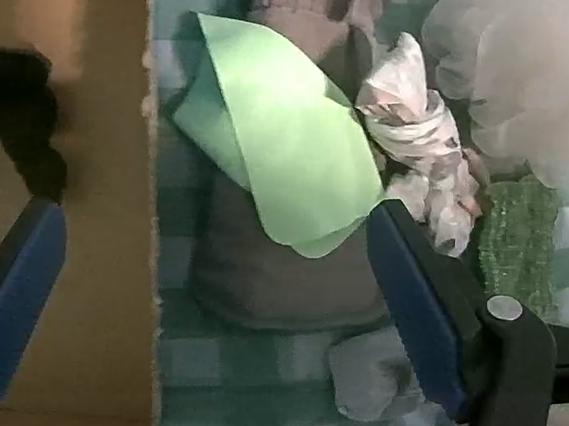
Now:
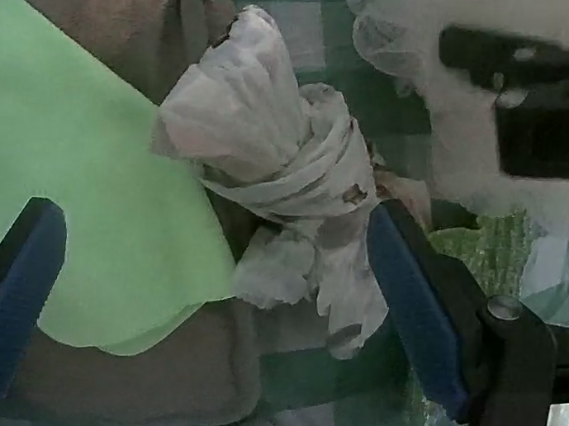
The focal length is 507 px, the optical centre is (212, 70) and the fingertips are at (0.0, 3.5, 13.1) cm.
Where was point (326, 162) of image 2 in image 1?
[438, 120]
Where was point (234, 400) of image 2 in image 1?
[378, 298]
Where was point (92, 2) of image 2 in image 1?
[309, 33]
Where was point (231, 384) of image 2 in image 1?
[375, 286]
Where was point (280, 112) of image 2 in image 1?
[421, 87]
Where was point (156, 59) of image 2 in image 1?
[342, 67]
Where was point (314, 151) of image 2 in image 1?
[432, 113]
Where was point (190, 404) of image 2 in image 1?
[349, 299]
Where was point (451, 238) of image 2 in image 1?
[504, 188]
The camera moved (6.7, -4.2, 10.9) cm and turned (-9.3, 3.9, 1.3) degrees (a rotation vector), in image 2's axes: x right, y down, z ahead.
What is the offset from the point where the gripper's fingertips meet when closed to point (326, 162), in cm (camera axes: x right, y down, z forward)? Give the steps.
In image 1: (438, 120)
Lens distortion: noticeable, but triangulation still works here
Without the rotation = (438, 120) rotated by (9.3, -3.9, -1.3) degrees = (397, 33)
Shift in y = 33 − 162 = -129 px
Pixels from centre = 33 − 70 = -37 px
Depth = (focal length × move down − pixels from centre × move ahead) ÷ shift = (507 × (-4.2) − (-37) × 10.9) ÷ (-129) = (-2129.4 − (-403.3)) ÷ (-129) = -1726.1 ÷ (-129) = 13.4 cm
Right of the camera = (x − centre x) × depth ÷ focal length = (326 − 212) × 13.4 ÷ 507 = 3.0 cm
Down from the camera = (y − centre y) × depth ÷ focal length = (162 − 70) × 13.4 ÷ 507 = 2.4 cm
Offset = (right, down, depth) − fingertips = (3.0, 2.4, 13.4) − (0.0, 3.5, 13.1) = (3.0, -1.1, 0.3) cm
Would closing now pinch that exact spot? maybe
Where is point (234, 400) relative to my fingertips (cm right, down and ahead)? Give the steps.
In image 1: (378, 298)
Lens distortion: too large to triangulate
Depth ≈ 15.9 cm
Right of the camera ≈ 0.8 cm
Down from the camera ≈ 12.3 cm
Offset = (right, down, depth) − fingertips = (0.8, 12.3, 15.9) − (0.0, 3.5, 13.1) = (0.8, 8.8, 2.8) cm
Would closing now pinch that exact spot? no
